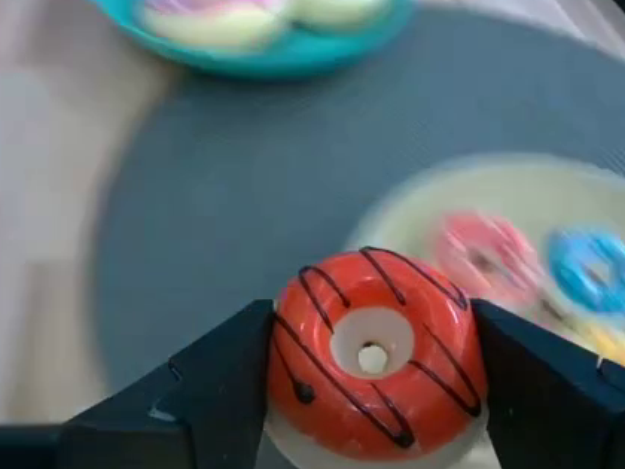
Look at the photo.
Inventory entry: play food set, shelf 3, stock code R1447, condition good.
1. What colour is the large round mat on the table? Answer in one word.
Grey
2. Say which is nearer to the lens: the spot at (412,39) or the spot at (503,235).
The spot at (503,235)
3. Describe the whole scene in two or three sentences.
In the foreground, a dark gripper holds a glossy red doughnut-shaped object with thin dark lines across its top. Behind it, out of focus, a pale plate with pink and blue ring-shaped items sits at the right of a round grey mat. A teal dish with cream-coloured items is partly visible at the top.
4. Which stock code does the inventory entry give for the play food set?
The stock code is R1447.
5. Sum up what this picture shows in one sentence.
A black gripper holds a shiny red doughnut-shaped object with dark drizzle lines above a table with plates of other ring-shaped and rounded items.
